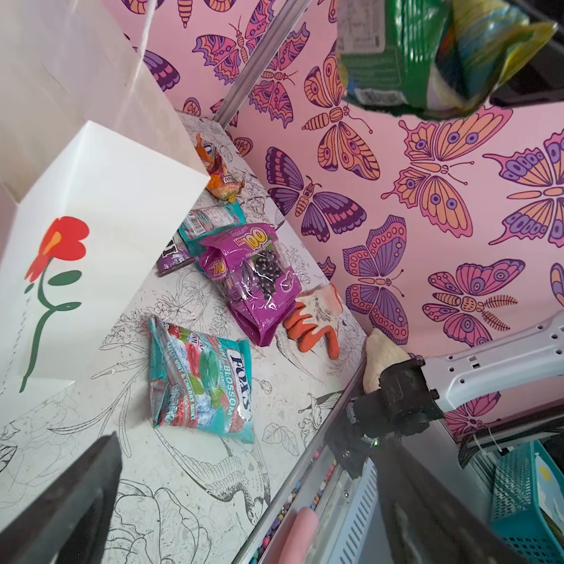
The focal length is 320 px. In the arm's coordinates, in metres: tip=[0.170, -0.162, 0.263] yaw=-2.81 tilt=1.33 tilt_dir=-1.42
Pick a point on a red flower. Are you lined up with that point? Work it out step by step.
Red flower: pixel (62, 245)
Spot straight below the gripper: (46, 556)
Gap right in the picture ≈ -0.077 m, after correcting for the viewing angle (in raw pixels, the point is right of the landing spot)
Gap up in the picture ≈ 0.090 m
Picture right, in the arm's axes = (cos(yaw), sin(yaw)) = (cos(-2.81), sin(-2.81)) = (-0.946, -0.326)
Picture up, in the arm's axes = (-sin(yaw), cos(yaw)) = (0.326, -0.946)
Move = gap right × picture right + gap up × picture up = -0.077 × (-0.946, -0.326) + 0.090 × (0.326, -0.946) = (0.102, -0.060) m
Goal = tip + move = (0.170, -0.162) + (0.102, -0.060) = (0.272, -0.222) m
Length of the move = √(0.102² + (-0.060)²) = 0.118 m
Lined up (within 0.02 m)? 0.118 ≥ 0.02, so no
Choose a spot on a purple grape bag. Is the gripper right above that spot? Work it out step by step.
Purple grape bag: pixel (244, 261)
Spot straight below the gripper: (46, 556)
Gap right in the picture ≈ 0.121 m
Gap up in the picture ≈ 0.325 m
Picture right, in the arm's axes = (cos(yaw), sin(yaw)) = (cos(-2.81), sin(-2.81)) = (-0.946, -0.326)
Picture up, in the arm's axes = (-sin(yaw), cos(yaw)) = (0.326, -0.946)
Move = gap right × picture right + gap up × picture up = 0.121 × (-0.946, -0.326) + 0.325 × (0.326, -0.946) = (-0.009, -0.347) m
Goal = tip + move = (0.170, -0.162) + (-0.009, -0.347) = (0.161, -0.509) m
Length of the move = √((-0.009)² + (-0.347)²) = 0.347 m
Lined up (within 0.02 m)? 0.347 ≥ 0.02, so no
